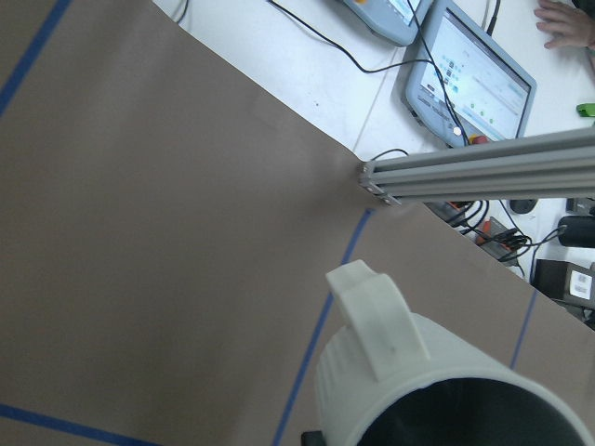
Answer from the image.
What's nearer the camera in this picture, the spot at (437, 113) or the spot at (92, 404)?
The spot at (92, 404) is closer.
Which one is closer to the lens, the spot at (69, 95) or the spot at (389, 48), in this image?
Looks like the spot at (69, 95).
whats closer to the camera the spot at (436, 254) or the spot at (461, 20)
The spot at (436, 254) sits closer.
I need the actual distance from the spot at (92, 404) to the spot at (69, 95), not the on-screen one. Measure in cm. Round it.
Estimated: 30 centimetres.
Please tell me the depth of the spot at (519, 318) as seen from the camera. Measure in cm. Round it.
About 74 centimetres.
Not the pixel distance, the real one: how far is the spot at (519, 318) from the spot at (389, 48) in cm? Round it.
The distance is about 51 centimetres.
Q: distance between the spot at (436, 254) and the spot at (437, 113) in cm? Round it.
I'd say 26 centimetres.
